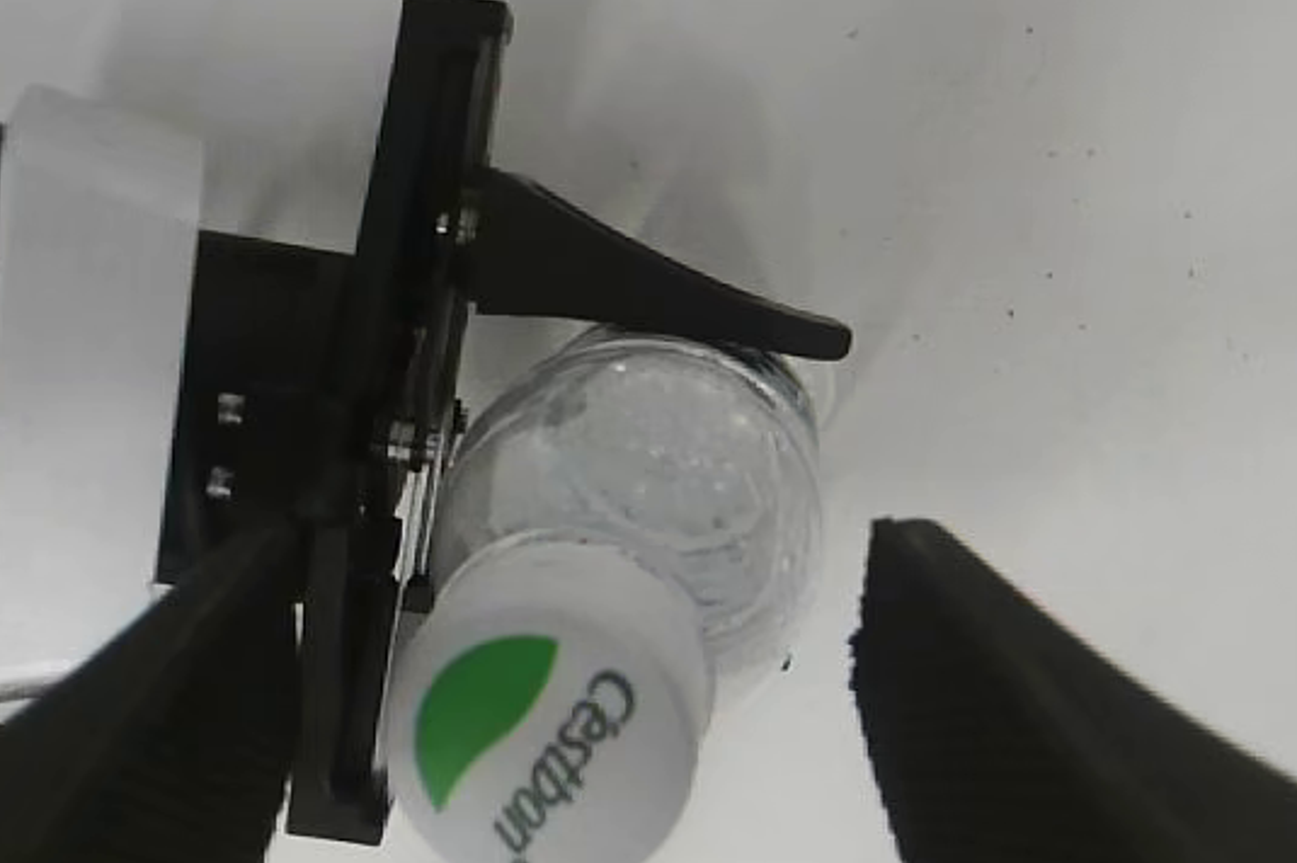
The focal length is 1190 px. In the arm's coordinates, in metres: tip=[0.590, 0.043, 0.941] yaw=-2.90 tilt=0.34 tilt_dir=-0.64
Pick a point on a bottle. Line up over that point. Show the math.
Bottle: at (529, 781)
Where the gripper would land: (581, 617)
Error right in the picture ≈ -0.003 m
Error up in the picture ≈ -0.014 m
Picture right, in the arm's axes = (cos(yaw), sin(yaw)) = (cos(-2.90), sin(-2.90)) = (-0.971, -0.239)
Picture up, in the arm's axes = (-sin(yaw), cos(yaw)) = (0.239, -0.971)
Move = error right × picture right + error up × picture up = -0.003 × (-0.971, -0.239) + (-0.014) × (0.239, -0.971) = (0.000, 0.014) m
Goal = tip + move = (0.590, 0.043) + (0.000, 0.014) = (0.590, 0.057) m
Distance to move = √(0.000² + 0.014²) = 0.014 m
Already lined up (within 0.02 m)? 0.014 < 0.02, so yes
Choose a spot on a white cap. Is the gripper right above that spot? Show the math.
White cap: at (551, 689)
Where the gripper would land: (581, 617)
Error right in the picture ≈ -0.001 m
Error up in the picture ≈ -0.004 m
Picture right, in the arm's axes = (cos(yaw), sin(yaw)) = (cos(-2.90), sin(-2.90)) = (-0.971, -0.239)
Picture up, in the arm's axes = (-sin(yaw), cos(yaw)) = (0.239, -0.971)
Move = error right × picture right + error up × picture up = -0.001 × (-0.971, -0.239) + (-0.004) × (0.239, -0.971) = (0.000, 0.004) m
Goal = tip + move = (0.590, 0.043) + (0.000, 0.004) = (0.590, 0.047) m
Distance to move = √(0.000² + 0.004²) = 0.004 m
Lined up (within 0.02 m)? 0.004 < 0.02, so yes
